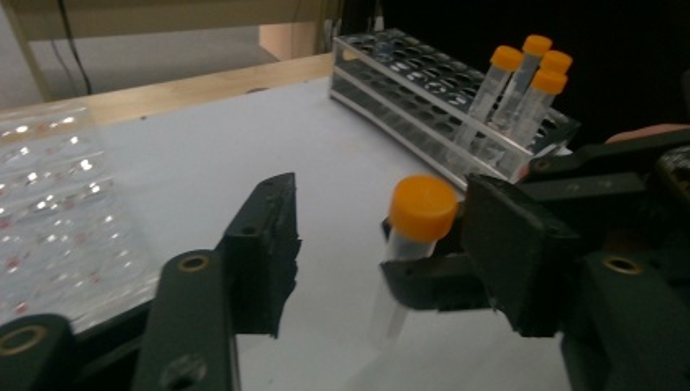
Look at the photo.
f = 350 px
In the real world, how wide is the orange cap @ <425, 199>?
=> 2.0 cm
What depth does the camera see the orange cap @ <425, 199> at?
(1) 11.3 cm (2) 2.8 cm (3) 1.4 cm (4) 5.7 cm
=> 1
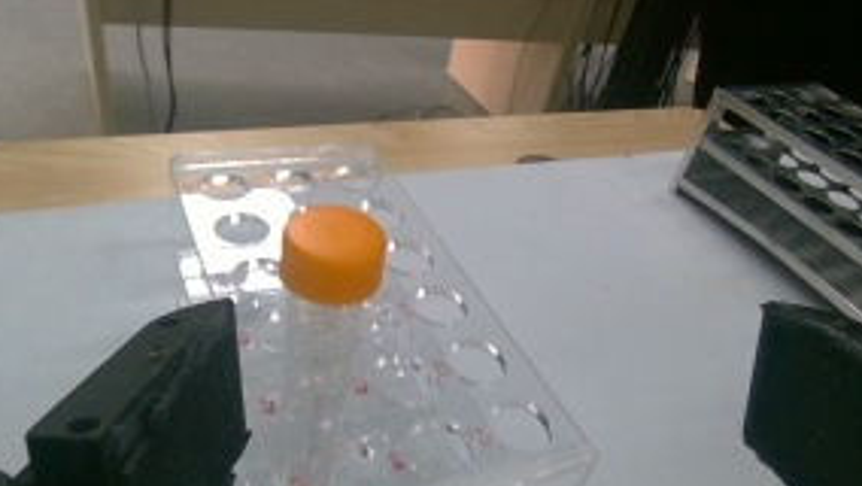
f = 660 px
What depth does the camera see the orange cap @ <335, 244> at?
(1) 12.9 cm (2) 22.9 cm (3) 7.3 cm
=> 1
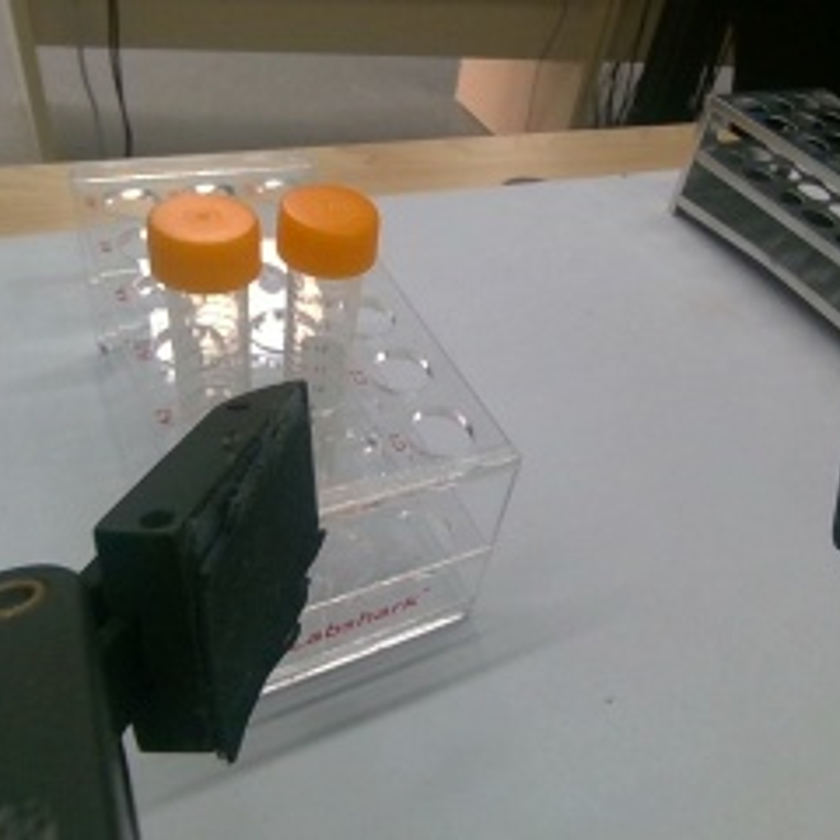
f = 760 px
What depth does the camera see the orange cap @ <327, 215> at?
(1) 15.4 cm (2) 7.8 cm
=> 1
